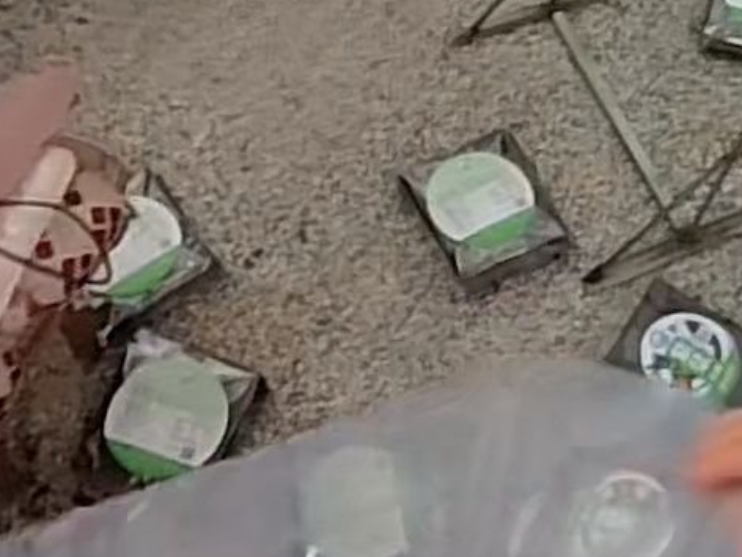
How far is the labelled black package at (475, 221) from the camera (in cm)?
160.4
